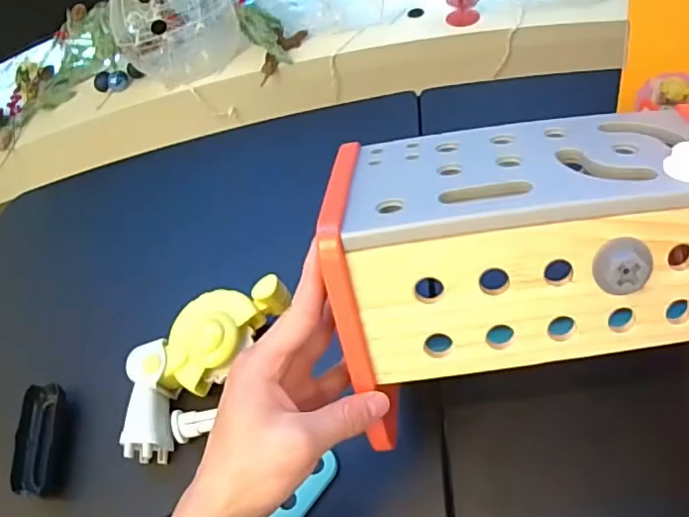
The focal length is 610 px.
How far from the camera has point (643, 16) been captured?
14.93 inches

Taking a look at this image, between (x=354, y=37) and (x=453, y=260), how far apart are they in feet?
3.86

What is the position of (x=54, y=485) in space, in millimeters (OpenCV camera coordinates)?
(-285, 202, 502)

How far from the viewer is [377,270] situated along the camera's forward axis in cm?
32.8

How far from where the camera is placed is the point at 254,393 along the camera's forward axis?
12.50 inches

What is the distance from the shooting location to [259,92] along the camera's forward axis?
1430mm

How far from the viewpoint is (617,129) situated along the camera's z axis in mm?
358

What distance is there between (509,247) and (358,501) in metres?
0.24

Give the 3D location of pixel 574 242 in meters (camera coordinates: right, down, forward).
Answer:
(0.120, -0.010, 0.305)

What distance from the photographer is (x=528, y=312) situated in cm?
32.6

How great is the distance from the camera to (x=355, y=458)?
1.499ft

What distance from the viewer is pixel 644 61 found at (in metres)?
0.41

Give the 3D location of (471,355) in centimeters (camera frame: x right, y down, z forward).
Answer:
(7.2, 5.6, 34.1)

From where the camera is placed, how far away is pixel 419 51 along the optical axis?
1.34m
